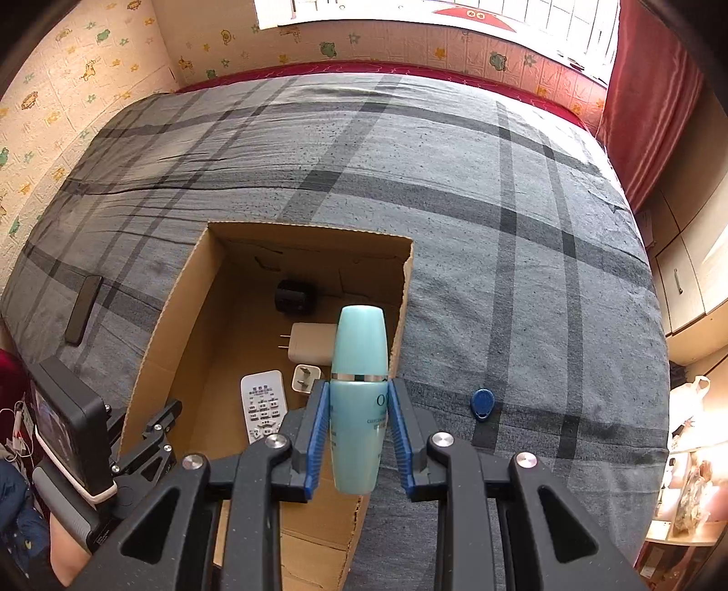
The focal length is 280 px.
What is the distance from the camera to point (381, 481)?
24.2cm

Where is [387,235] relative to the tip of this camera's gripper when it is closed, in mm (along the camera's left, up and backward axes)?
(-23, 103, -96)

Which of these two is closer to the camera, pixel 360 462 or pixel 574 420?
pixel 360 462

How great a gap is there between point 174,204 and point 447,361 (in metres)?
0.561

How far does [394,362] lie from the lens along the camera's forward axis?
0.184 metres

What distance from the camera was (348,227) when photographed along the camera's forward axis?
14.60 inches

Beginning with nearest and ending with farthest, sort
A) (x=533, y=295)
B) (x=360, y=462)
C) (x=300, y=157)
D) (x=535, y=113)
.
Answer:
(x=360, y=462), (x=533, y=295), (x=300, y=157), (x=535, y=113)

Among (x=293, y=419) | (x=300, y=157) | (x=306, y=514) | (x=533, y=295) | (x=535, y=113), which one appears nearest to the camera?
(x=293, y=419)

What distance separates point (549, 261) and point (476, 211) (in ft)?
0.439

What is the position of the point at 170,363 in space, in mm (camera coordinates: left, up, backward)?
(179, -45, -219)

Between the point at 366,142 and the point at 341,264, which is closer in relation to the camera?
the point at 341,264

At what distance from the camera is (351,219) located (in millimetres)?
376

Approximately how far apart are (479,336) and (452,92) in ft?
2.177

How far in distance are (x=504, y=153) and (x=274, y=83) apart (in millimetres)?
709

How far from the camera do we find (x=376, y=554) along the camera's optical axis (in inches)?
8.07

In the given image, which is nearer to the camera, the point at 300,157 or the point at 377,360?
the point at 377,360

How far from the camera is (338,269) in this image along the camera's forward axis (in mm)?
280

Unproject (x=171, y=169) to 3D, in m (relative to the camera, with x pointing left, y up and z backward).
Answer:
(0.452, 0.352, -0.496)

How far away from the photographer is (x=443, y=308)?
31.5 cm

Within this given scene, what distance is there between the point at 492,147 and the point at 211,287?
1.819 feet

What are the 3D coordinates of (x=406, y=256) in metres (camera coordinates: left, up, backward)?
(-0.040, 0.051, -0.235)

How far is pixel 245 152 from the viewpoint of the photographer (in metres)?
0.485

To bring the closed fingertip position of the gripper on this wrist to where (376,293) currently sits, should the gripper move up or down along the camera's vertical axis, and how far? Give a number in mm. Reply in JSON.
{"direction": "up", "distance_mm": 60}

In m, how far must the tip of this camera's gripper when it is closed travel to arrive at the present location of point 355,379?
0.019

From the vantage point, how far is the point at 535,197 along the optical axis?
387mm

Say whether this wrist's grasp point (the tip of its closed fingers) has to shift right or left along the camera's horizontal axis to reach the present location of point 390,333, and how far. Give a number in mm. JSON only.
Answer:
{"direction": "right", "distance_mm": 33}

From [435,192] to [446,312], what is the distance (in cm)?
20.5
